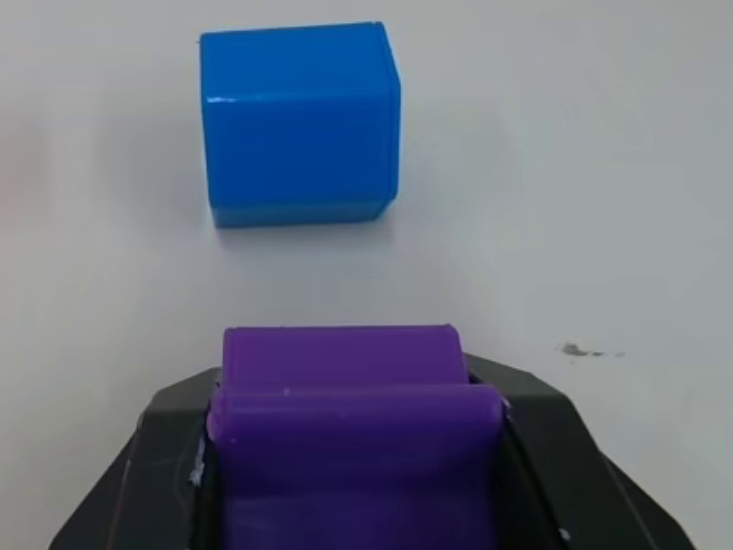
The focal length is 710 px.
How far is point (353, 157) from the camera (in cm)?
11.6
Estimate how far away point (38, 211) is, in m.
0.137
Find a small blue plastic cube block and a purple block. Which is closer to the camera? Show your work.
Small blue plastic cube block: pixel (299, 101), depth ≈ 11.0 cm
Purple block: pixel (356, 434), depth ≈ 7.0 cm
Depths: 7.0 < 11.0
Closer: purple block
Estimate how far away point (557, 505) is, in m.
0.061
